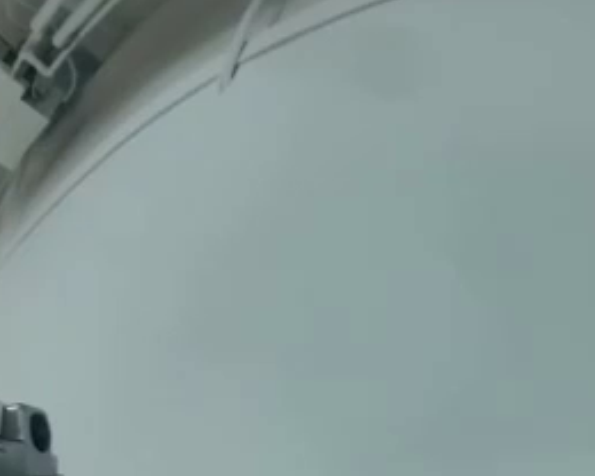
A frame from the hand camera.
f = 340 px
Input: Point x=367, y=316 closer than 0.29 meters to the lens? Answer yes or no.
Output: No
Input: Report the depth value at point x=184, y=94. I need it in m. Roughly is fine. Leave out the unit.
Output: 1.27
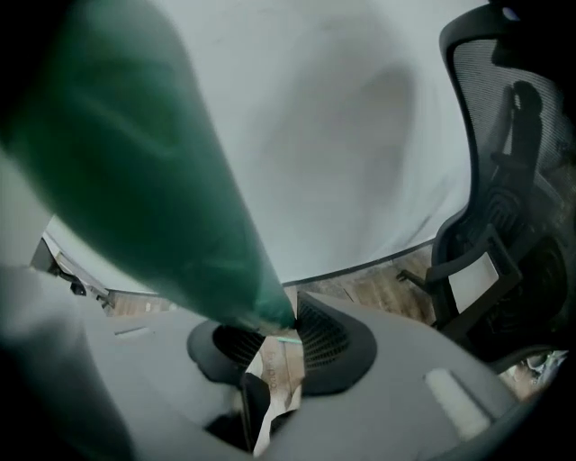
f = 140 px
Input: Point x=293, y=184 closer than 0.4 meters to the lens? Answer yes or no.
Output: Yes
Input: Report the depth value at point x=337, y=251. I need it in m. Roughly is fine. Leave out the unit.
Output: 0.43
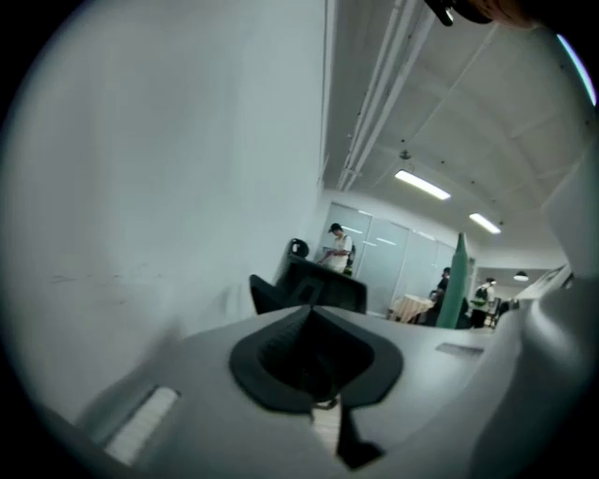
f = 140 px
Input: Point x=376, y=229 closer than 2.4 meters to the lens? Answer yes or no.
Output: No
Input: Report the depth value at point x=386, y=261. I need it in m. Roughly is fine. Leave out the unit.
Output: 3.04
